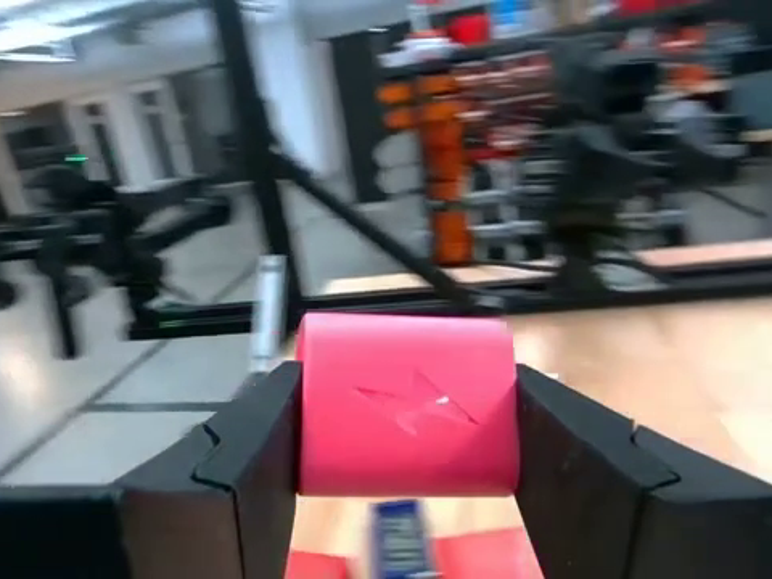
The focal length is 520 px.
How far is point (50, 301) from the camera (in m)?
0.610
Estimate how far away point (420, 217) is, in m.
2.701
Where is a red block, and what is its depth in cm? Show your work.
Position in the image: (406, 401)
Edge pixels: (407, 316), (407, 496)
Size in pixels = 496 − 316 = 180 px
Actual size ≈ 3.1 cm
Distance = focal length × actual size ÷ size in pixels = 520 × 3.1 ÷ 180 = 9.0 cm
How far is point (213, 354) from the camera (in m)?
2.726
